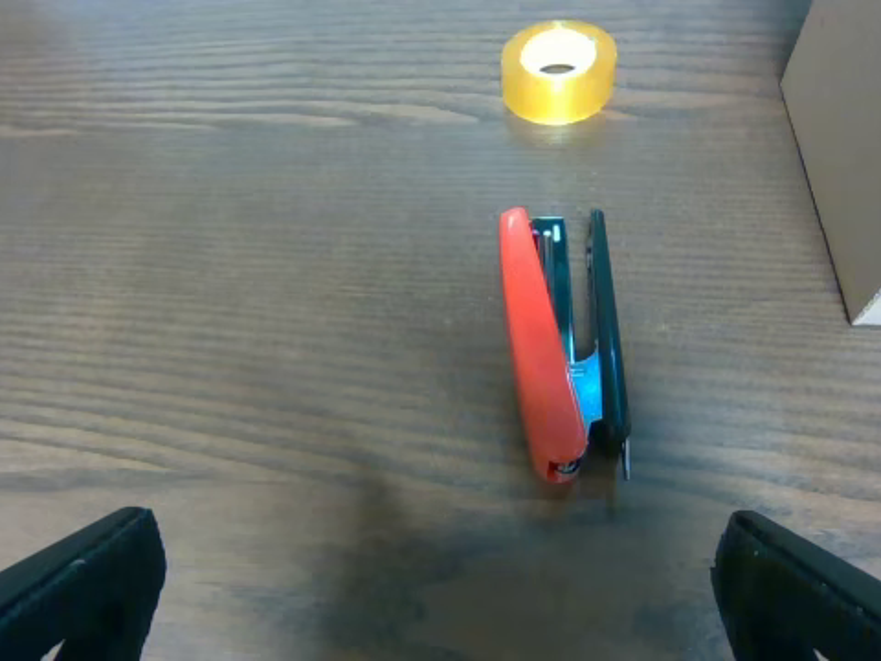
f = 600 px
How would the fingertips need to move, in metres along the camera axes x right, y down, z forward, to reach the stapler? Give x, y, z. (0.042, -0.010, 0.082)
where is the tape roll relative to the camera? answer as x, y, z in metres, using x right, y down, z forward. (0.060, -0.129, 0.276)
